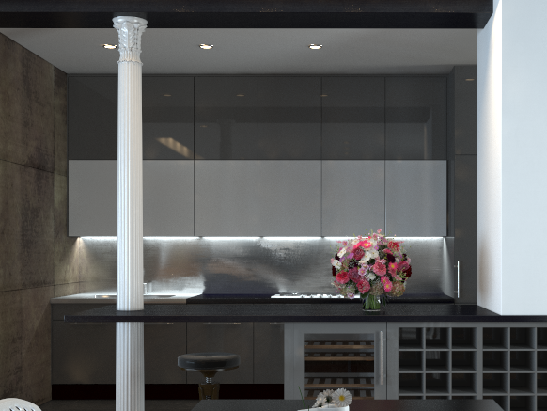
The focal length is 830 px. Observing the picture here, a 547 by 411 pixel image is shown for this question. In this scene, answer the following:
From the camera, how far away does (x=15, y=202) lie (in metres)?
6.87

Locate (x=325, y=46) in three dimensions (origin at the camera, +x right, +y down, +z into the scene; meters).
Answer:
(0.43, -1.29, 6.86)

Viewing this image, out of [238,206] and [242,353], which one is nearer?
[242,353]

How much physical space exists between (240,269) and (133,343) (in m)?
2.70

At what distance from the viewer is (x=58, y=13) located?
225 inches

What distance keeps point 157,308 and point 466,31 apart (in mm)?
3074

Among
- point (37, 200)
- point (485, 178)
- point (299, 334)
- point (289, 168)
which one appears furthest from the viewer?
point (289, 168)

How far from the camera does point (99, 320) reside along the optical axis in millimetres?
5254

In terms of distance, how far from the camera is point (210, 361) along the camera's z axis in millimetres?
4970

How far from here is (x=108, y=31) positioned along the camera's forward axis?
258 inches

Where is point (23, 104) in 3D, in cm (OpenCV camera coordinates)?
(-202, -81, 707)

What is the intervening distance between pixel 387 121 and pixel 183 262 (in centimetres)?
242

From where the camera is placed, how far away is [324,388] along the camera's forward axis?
16.9ft

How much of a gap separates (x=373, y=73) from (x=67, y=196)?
3100 millimetres

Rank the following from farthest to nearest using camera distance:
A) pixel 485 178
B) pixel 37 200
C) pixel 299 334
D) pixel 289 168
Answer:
pixel 289 168, pixel 37 200, pixel 485 178, pixel 299 334

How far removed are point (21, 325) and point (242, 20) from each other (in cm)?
311

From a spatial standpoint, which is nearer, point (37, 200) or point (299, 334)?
point (299, 334)

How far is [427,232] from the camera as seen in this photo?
7742mm

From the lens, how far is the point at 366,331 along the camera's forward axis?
5.15 meters

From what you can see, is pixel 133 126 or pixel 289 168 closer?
pixel 133 126

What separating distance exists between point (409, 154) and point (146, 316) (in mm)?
3492

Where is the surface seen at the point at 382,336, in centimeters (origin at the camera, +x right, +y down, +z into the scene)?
(68, 82, 514)

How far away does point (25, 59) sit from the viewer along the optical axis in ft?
23.4
